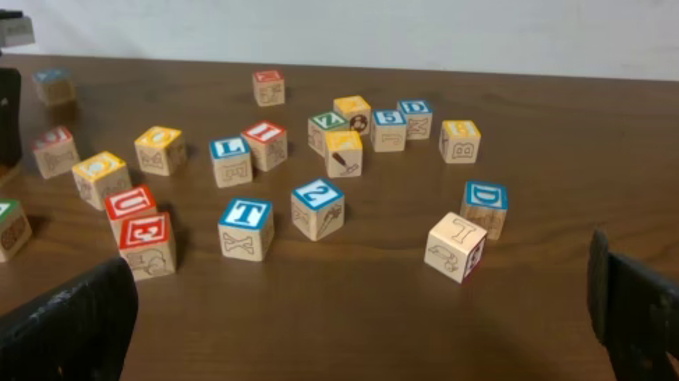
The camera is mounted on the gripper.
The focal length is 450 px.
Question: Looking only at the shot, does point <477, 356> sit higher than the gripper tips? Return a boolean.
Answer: false

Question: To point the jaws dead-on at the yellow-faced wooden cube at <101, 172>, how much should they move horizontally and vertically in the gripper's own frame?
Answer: left 20.0cm; down 9.9cm

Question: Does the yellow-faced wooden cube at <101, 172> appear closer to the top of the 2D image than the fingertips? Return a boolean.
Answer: true

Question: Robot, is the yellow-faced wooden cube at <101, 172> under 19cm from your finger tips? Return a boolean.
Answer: false

